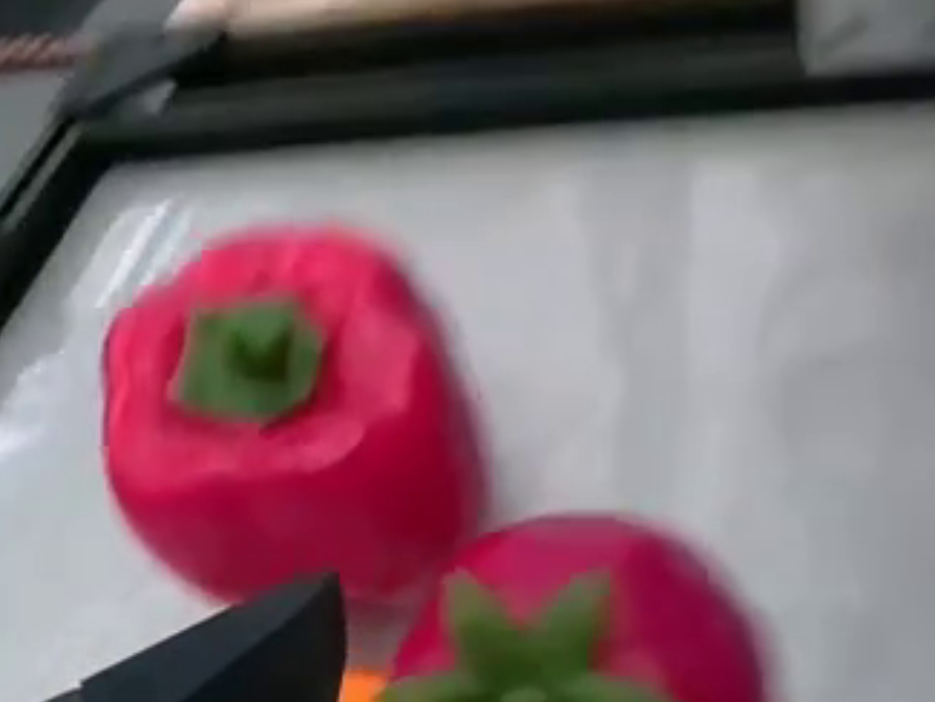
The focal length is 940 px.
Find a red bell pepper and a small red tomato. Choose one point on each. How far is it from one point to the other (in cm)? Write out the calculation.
Red bell pepper: pixel (286, 412), depth: about 17.0 cm
Small red tomato: pixel (576, 694), depth: about 13.8 cm
Difference in the image plane: about 6.9 cm
Depth difference = 17.0 - 13.8 = 3.2 cm
Straight-line distance = sqrt(difference in the image plane^2 + depth difference^2) = sqrt(6.9^2 + 3.2^2) = 7.6 cm
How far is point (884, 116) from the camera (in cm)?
30.1
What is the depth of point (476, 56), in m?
0.352
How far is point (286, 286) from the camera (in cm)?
18.0
